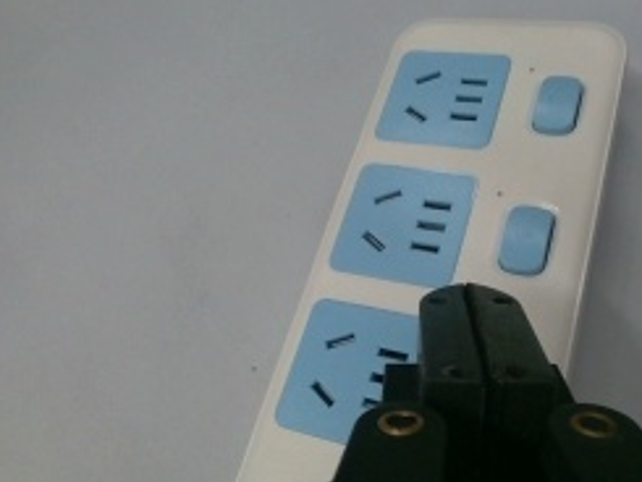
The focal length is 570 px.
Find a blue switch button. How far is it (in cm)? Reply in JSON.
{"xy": [528, 234], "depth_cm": 13.7}
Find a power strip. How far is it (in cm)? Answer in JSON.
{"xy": [465, 205], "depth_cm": 14.5}
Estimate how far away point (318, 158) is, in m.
0.20
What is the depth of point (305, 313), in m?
0.14
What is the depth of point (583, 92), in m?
0.15
